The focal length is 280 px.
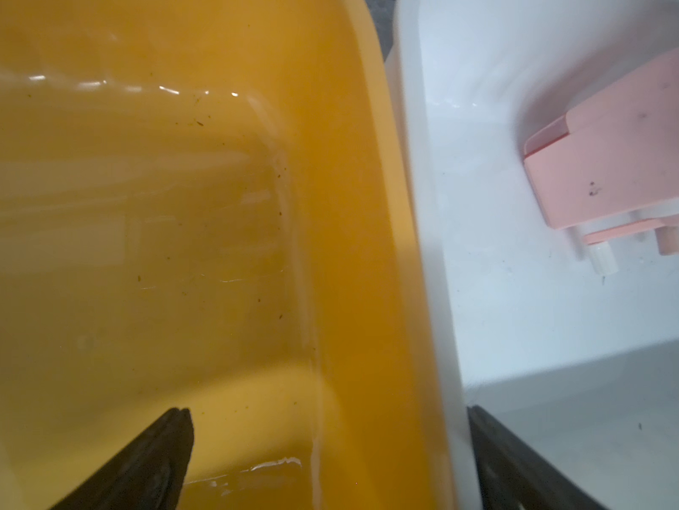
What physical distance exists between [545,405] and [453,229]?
0.382ft

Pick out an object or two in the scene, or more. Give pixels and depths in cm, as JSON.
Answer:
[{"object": "yellow bin", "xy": [138, 221], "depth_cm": 11.9}]

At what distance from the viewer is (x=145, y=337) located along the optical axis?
0.114 metres

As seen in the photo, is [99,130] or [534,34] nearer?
[99,130]

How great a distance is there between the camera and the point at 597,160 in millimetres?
169

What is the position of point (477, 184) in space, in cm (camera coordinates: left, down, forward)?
(-8.4, -4.1, 18.2)

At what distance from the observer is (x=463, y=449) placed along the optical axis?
0.260ft

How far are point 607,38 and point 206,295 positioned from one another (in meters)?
0.235

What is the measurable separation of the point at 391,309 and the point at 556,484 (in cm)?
5.0

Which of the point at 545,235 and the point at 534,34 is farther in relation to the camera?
the point at 545,235

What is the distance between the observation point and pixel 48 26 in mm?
97

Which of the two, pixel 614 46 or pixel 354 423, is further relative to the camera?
pixel 614 46

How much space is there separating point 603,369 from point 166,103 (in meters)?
0.299

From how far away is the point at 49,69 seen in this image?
0.109 metres

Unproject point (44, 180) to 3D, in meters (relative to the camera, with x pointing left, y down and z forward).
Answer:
(0.121, -0.029, 0.109)

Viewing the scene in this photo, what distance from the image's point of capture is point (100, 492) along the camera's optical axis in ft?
0.190

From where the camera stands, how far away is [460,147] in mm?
180

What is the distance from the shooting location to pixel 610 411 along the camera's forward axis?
0.199m
